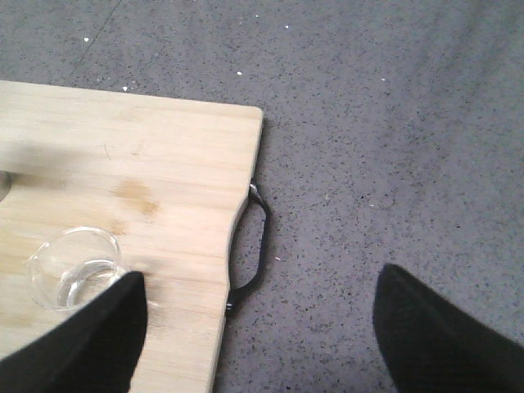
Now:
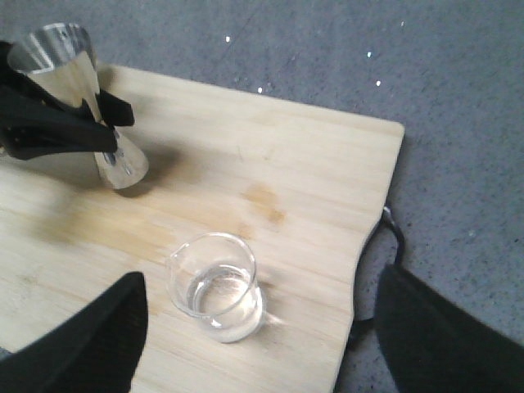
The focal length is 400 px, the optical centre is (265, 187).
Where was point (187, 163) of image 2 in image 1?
[50, 169]
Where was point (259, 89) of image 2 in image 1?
[124, 88]
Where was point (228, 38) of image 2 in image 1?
[86, 39]
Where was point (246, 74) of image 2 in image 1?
[108, 74]
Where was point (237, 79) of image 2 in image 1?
[100, 79]
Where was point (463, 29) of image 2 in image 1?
[309, 18]
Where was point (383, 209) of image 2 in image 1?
[250, 186]
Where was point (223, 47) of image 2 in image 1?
[82, 48]
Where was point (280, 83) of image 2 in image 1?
[145, 80]
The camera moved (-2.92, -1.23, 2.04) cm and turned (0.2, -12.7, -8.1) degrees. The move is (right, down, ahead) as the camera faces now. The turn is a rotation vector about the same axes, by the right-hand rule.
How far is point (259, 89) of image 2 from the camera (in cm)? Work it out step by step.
In image 1: (124, 88)
Lens distortion: small
Corrected for the turn = (124, 88) rotated by (-0.2, 12.7, 8.1) degrees = (232, 82)
Parallax in x = 232 - 259 = -27 px
Pixels from centre = 232 - 265 = -33 px
Depth = (focal length * move right - pixels from centre * move ahead) / parallax = (400 * (-2.92) - (-33) * 2.04) / (-27) = (-1168 - (-67.32)) / (-27) = -1100.68 / (-27) = 40.8 cm
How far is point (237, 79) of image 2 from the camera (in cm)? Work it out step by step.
In image 1: (100, 79)
Lens distortion: small
Corrected for the turn = (100, 79) rotated by (-0.2, 12.7, 8.1) degrees = (212, 72)
Parallax in x = 212 - 237 = -25 px
Pixels from centre = 212 - 265 = -53 px
Depth = (focal length * move right - pixels from centre * move ahead) / parallax = (400 * (-2.92) - (-53) * 2.04) / (-25) = (-1168 - (-108.12)) / (-25) = -1059.88 / (-25) = 42.4 cm
